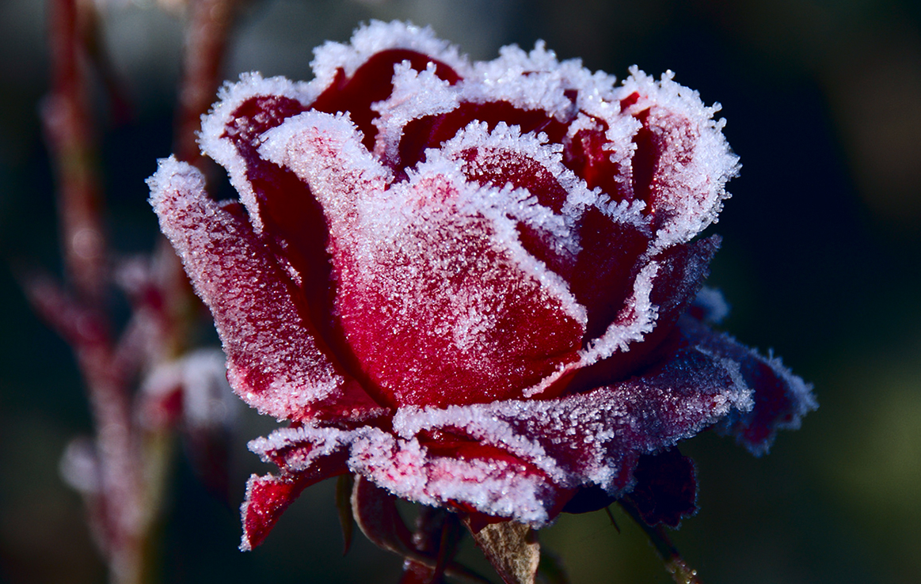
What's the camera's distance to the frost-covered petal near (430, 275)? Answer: About 10.0cm
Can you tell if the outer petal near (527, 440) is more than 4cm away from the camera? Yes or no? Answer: Yes
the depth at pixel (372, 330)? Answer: About 10.5cm
